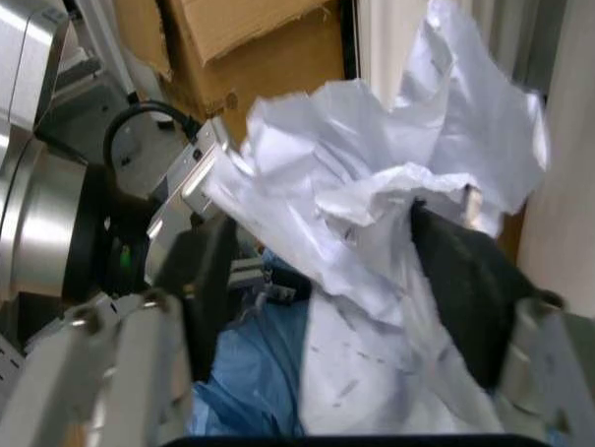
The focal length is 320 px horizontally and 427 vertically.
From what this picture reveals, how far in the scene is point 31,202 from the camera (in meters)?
0.160

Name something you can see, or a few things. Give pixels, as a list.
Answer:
- blue bag (258,387)
- wad (372,210)

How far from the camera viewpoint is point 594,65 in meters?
0.372

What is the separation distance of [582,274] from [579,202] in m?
0.080

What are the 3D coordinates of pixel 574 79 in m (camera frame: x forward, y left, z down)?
(0.405, -0.350, -0.136)

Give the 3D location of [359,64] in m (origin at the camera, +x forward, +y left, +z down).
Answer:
(0.696, -0.135, -0.260)

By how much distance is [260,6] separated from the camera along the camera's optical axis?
21.47 inches

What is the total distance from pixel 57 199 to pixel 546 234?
614mm

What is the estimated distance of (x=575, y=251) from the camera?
0.449 meters

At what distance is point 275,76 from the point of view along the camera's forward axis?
0.656 metres

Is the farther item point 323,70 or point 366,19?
point 323,70

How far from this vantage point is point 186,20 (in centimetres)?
50.3

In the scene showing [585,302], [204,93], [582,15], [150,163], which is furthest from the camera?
[150,163]

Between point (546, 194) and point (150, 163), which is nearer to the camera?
point (546, 194)

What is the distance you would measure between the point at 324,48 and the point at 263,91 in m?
0.161

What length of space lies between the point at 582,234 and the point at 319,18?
0.527 meters

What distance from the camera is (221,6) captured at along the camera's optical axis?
1.710ft

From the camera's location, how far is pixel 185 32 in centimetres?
53.9
